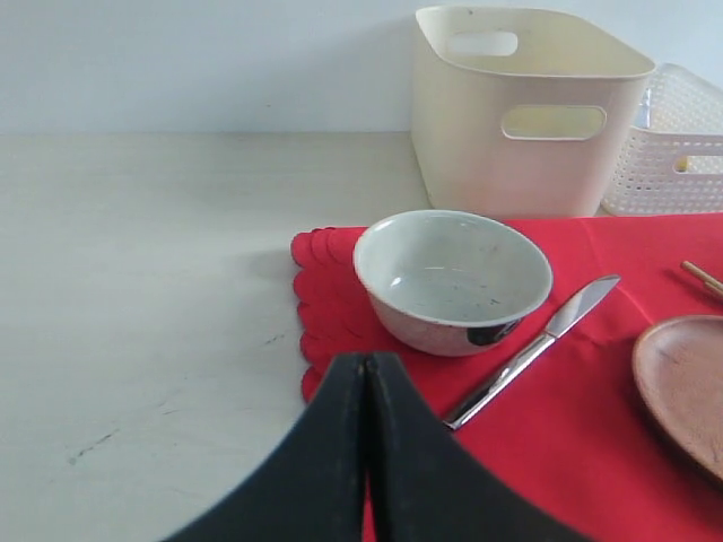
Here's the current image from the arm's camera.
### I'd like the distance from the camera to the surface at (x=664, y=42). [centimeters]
63.0 cm

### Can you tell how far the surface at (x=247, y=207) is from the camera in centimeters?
51.2 cm

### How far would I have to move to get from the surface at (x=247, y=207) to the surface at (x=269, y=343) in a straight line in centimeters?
18.1 cm

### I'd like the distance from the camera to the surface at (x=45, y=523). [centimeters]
26.7 cm

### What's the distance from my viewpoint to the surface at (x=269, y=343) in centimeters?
36.8 cm

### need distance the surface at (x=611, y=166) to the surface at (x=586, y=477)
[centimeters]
27.0 cm

